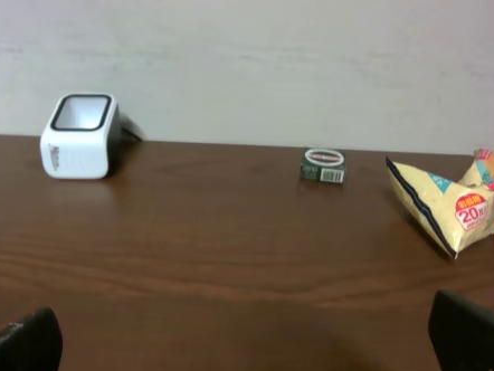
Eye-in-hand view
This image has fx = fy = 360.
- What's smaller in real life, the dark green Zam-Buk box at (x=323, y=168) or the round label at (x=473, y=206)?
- the round label
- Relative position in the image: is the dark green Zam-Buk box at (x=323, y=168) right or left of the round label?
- left
